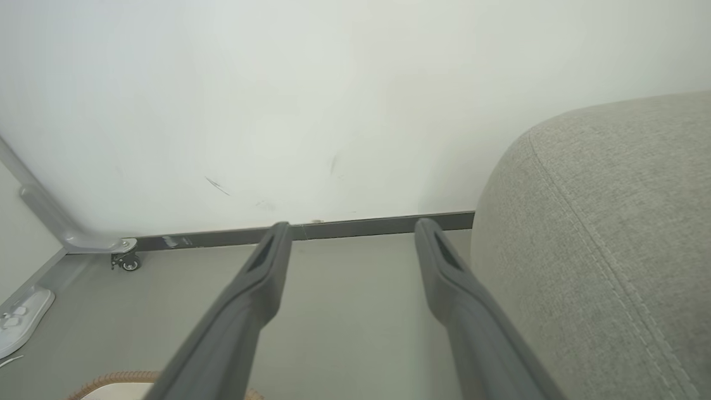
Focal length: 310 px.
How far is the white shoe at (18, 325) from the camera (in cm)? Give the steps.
True size: about 6.8 cm
Edge pixels: (6, 313), (29, 337)
Size in the image = sqrt((29 - 6)^2 + (337 - 313)^2) = 33 px
Distance from the camera = focal length * true size / size in the image = 310 * 6.8 / 33 = 63.9 cm
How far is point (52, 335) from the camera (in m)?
0.642
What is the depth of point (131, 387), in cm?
37.1
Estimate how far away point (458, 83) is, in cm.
45.1
